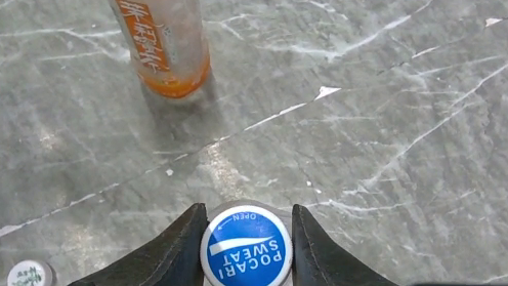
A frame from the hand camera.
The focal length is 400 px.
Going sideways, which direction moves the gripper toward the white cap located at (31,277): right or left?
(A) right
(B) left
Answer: (B) left
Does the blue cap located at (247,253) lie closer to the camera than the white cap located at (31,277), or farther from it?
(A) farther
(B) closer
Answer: (B) closer
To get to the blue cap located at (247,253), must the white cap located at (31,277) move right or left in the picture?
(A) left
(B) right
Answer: (B) right
